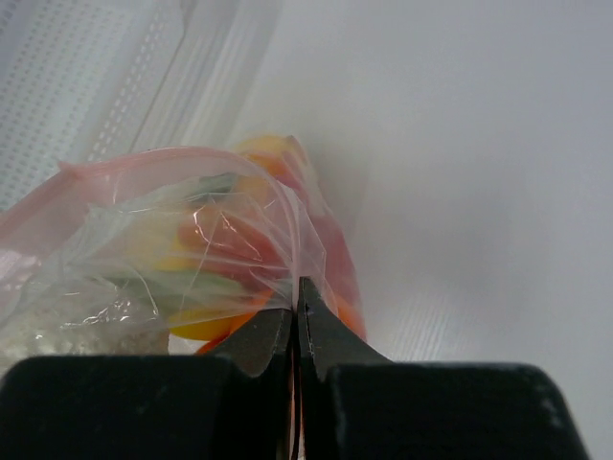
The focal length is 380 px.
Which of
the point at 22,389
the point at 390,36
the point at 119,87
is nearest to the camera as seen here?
the point at 22,389

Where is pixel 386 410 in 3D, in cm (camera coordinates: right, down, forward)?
(0.7, 1.5, 3.1)

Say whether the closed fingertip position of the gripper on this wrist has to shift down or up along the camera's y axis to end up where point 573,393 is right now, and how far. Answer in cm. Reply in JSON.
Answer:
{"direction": "down", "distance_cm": 11.4}

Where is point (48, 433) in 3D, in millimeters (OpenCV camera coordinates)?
(-21, 16, 30)

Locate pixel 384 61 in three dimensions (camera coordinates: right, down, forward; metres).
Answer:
(0.077, -0.170, 0.370)

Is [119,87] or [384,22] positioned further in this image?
[384,22]

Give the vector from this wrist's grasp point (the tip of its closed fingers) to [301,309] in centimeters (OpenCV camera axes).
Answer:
(0.2, 0.2, -3.8)

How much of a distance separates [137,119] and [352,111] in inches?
8.58

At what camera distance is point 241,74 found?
38.8 cm

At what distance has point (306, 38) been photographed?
0.384m

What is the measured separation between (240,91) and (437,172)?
0.212 metres

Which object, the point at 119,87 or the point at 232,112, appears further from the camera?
the point at 232,112

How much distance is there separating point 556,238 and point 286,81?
0.292m

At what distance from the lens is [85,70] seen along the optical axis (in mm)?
410

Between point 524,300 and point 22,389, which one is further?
point 524,300

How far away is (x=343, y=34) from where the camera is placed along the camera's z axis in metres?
0.380

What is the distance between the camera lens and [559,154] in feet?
1.105

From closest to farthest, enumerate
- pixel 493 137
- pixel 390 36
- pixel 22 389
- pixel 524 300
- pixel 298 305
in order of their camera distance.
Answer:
pixel 22 389 < pixel 298 305 < pixel 524 300 < pixel 493 137 < pixel 390 36

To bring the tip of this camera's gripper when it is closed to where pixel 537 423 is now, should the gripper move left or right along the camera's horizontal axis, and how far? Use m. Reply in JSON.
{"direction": "right", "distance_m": 0.023}

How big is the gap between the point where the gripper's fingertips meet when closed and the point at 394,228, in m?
0.217

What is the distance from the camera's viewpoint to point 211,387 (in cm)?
3.2

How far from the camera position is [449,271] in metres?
0.336

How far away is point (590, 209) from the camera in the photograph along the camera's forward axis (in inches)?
12.89

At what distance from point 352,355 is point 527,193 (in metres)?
0.326

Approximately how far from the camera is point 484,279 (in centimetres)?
33.1

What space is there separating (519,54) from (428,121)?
0.108 metres

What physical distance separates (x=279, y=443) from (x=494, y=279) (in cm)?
31.7
